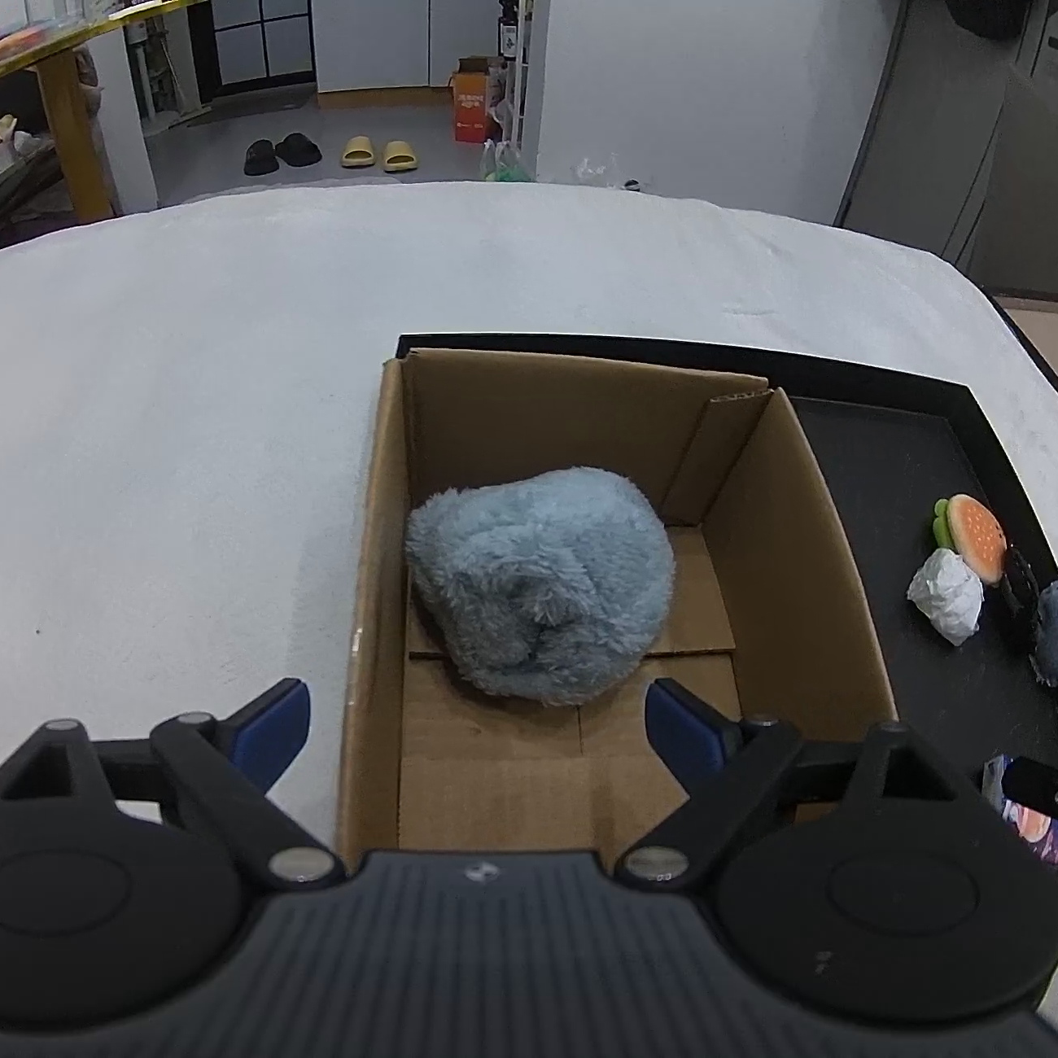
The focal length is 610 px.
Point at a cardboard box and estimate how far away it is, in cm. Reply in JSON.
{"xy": [770, 622], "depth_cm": 21.6}
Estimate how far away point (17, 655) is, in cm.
24.1
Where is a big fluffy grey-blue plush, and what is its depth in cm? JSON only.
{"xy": [544, 578], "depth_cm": 17.7}
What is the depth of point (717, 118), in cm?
116.2
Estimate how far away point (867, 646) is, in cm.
15.7
